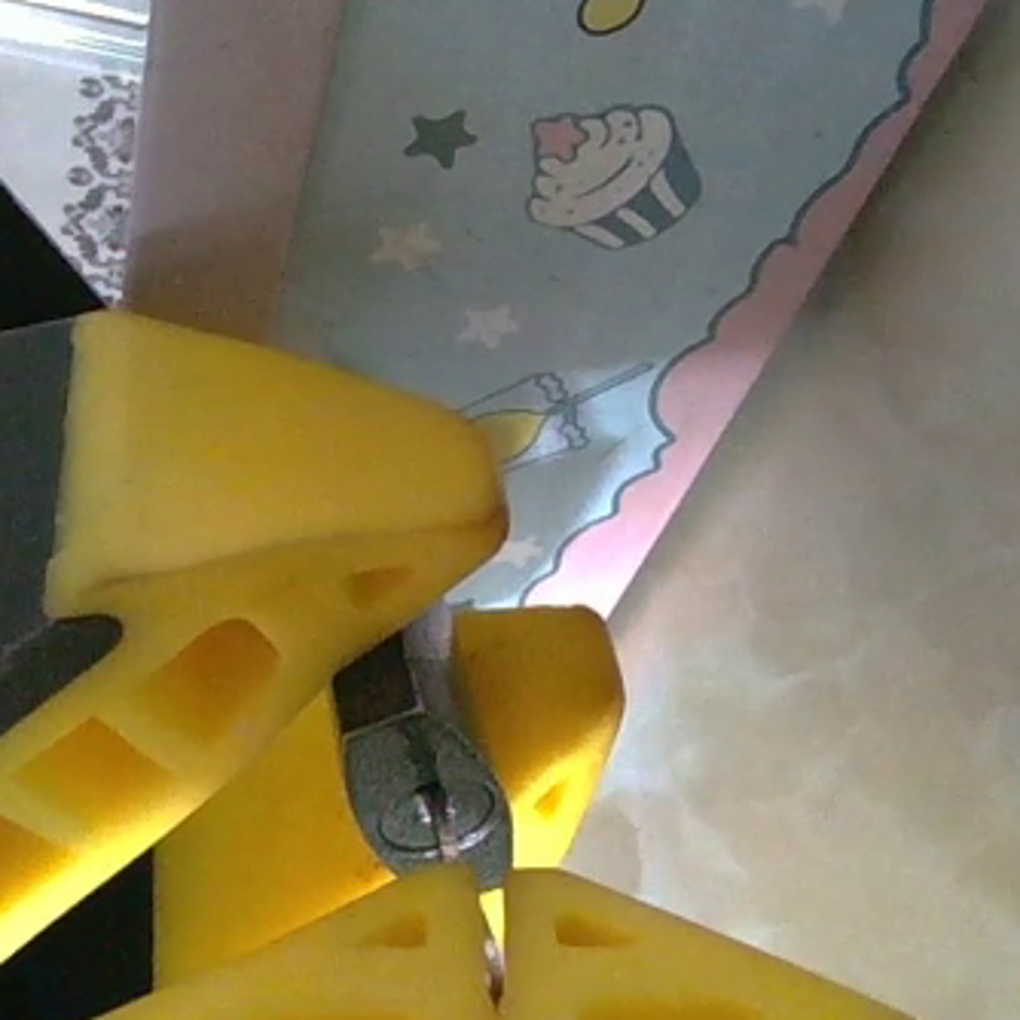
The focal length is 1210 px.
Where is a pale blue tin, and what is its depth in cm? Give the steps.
Pixel: (633, 102)
Edges: (146, 143), (875, 178)
Size in the image = √((875 − 146)² + (178 − 143)²) = 730 px
Real size ≈ 7.1 cm
Depth = focal length × real size / size in the image = 1210 × 7.1 / 730 = 11.8 cm
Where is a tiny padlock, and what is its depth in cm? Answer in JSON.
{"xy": [419, 789], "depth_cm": 10.2}
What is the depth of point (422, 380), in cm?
12.9
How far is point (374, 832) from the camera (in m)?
0.103
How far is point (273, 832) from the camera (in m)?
0.121
